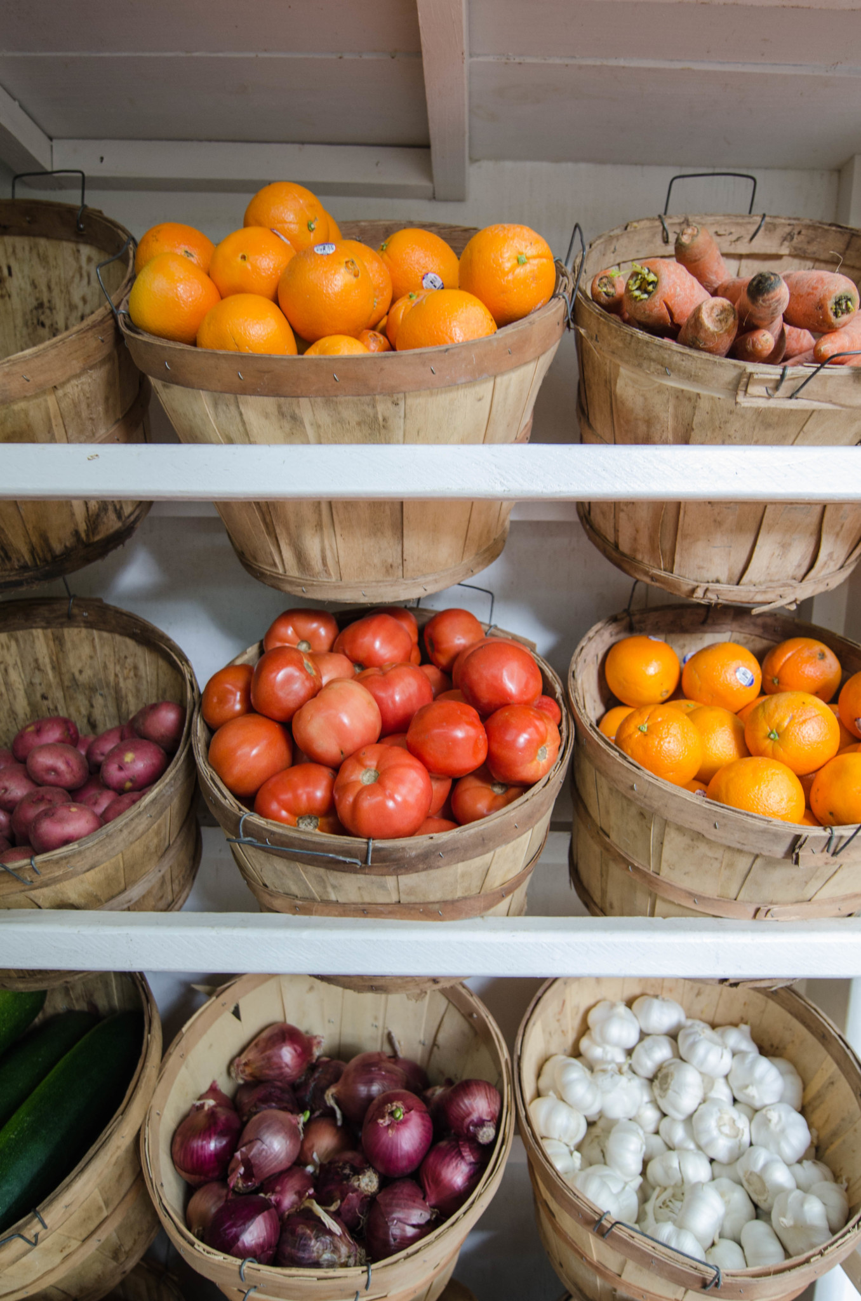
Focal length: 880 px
| point [153, 813] distance from lens (centimeters) | 74.4 |
| sensor-to-orange at [760, 789] distance (centimeters) | 69.9 |
| the wooden bushel basket at [360, 417] distance from lens (centimeters) | 59.8 |
| the orange at [760, 789] / the red tomato at [383, 793] distance (centimeters) | 29.9 |
